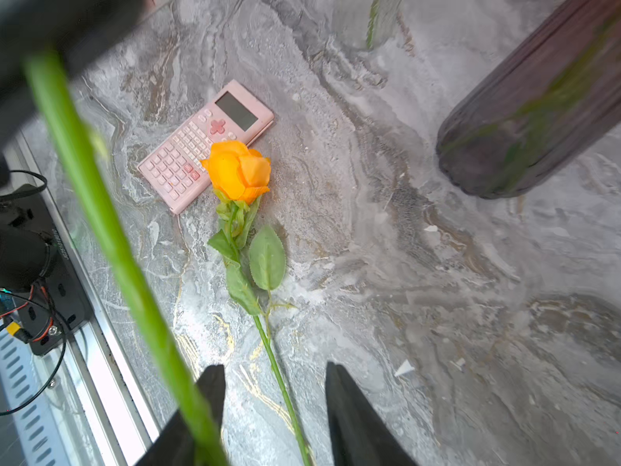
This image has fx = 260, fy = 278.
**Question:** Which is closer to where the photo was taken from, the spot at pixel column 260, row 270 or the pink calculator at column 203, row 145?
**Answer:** The spot at pixel column 260, row 270

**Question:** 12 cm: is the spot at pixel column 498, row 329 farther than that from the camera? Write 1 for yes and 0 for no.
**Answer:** 1

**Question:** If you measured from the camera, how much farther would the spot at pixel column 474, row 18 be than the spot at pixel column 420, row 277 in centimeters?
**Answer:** 8.2 cm

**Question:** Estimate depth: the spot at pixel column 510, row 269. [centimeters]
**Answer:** 28.4 cm

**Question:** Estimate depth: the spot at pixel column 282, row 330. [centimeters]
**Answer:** 26.6 cm

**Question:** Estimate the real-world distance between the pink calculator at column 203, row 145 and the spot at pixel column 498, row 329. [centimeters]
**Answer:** 35.5 cm

